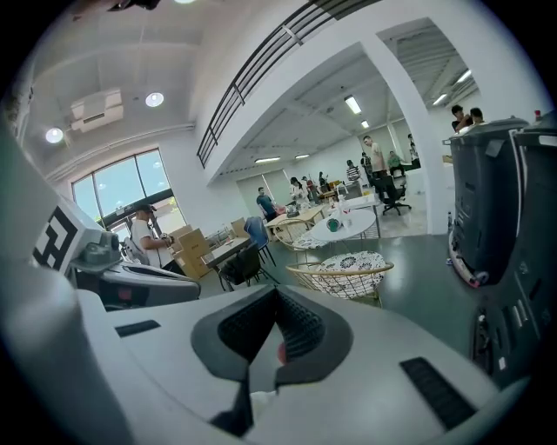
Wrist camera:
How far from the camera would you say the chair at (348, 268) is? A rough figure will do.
0.7 m
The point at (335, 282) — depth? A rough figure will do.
0.6 m
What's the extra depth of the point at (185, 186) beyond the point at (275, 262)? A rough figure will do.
1.7 m
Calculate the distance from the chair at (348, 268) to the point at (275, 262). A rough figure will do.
1.6 m
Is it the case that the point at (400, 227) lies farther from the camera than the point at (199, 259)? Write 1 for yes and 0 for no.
0
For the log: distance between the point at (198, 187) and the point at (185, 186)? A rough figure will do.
0.5 m
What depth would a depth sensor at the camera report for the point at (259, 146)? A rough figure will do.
3.6 m
